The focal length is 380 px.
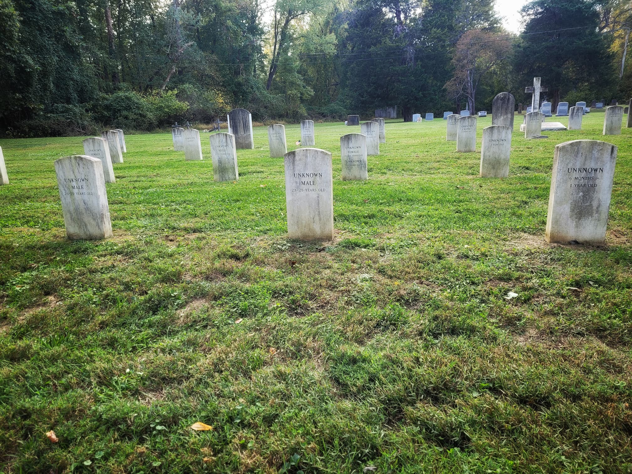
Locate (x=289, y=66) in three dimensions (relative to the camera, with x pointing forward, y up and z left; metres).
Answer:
(47.69, 21.24, 3.30)

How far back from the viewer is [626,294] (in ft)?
11.4

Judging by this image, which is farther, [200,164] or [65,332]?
[200,164]

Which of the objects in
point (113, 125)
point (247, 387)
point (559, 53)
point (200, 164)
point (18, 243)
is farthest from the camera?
point (559, 53)

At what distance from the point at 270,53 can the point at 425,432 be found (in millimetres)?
57617

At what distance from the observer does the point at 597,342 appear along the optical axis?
9.48ft

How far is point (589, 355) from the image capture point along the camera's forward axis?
274 cm

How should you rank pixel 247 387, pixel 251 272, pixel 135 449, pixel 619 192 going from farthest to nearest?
pixel 619 192 > pixel 251 272 > pixel 247 387 > pixel 135 449

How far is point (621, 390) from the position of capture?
238cm

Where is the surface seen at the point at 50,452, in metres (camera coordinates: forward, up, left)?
(2.10, -1.18, 1.46)

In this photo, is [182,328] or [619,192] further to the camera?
[619,192]

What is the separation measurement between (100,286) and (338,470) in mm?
3268

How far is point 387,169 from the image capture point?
35.6 ft

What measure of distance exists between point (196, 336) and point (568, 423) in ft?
8.58

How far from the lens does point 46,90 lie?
2811 cm

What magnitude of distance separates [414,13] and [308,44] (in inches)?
589

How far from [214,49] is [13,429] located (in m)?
49.1

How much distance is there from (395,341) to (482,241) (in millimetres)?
2664

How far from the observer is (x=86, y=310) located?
11.7ft

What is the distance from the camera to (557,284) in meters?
3.79

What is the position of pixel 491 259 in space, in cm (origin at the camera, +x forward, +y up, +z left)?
(444, -26, -203)

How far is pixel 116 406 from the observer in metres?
2.41

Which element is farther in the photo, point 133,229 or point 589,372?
point 133,229
